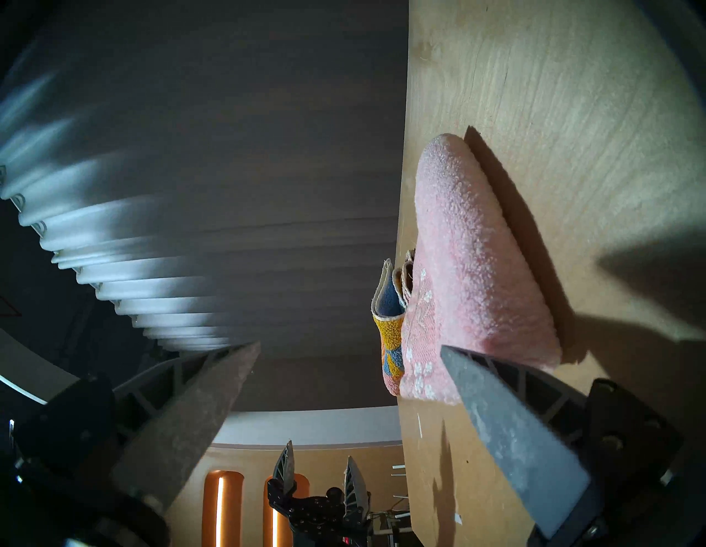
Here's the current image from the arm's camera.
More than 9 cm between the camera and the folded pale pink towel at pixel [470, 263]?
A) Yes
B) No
A
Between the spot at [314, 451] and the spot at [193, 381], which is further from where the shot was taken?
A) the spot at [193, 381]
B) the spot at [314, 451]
B
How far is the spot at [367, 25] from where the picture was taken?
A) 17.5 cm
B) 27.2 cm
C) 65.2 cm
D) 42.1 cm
C
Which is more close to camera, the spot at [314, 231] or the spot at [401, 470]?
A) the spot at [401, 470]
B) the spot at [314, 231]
B
